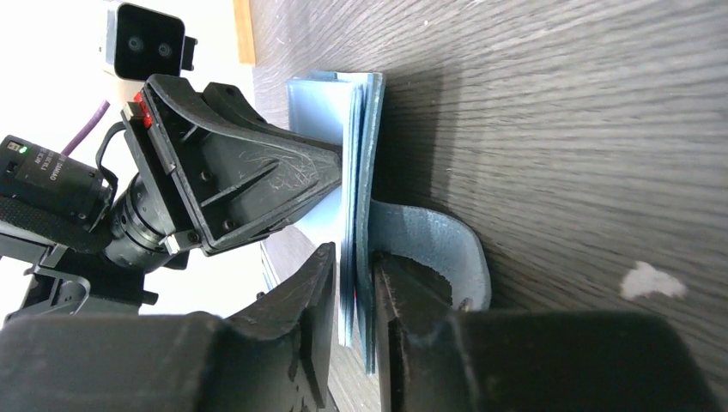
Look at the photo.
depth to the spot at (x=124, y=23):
8 in.
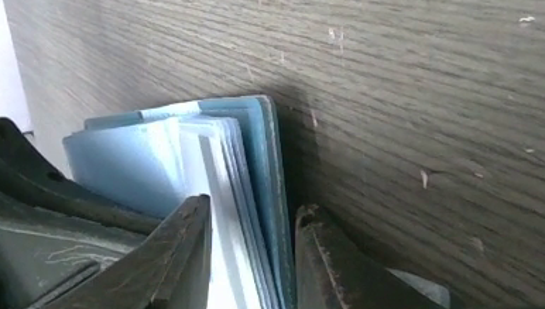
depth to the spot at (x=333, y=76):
5 in.
